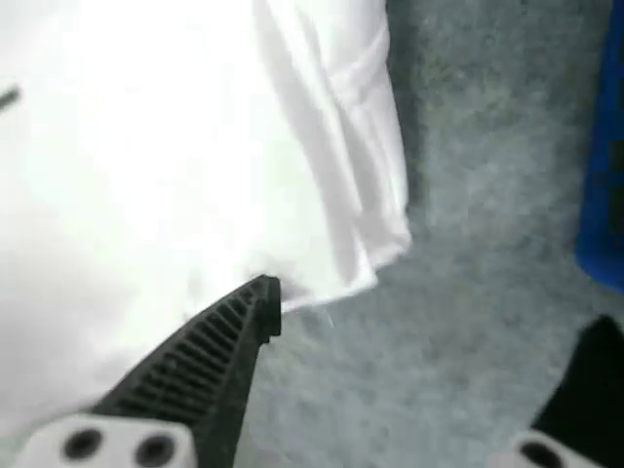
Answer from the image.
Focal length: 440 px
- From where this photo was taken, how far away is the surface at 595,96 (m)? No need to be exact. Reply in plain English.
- I'd estimate 0.11 meters.
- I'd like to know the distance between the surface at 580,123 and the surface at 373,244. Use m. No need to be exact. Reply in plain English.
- ~0.06 meters
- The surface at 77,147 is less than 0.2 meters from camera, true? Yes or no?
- Yes.
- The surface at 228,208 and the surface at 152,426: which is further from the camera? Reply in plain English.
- The surface at 228,208, I'd say.
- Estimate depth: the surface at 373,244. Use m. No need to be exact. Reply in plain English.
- About 0.14 meters from the camera.
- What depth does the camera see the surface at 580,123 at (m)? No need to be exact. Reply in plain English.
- I'd say 0.12 meters.
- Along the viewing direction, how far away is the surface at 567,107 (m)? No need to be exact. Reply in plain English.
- Depth: 0.11 meters.
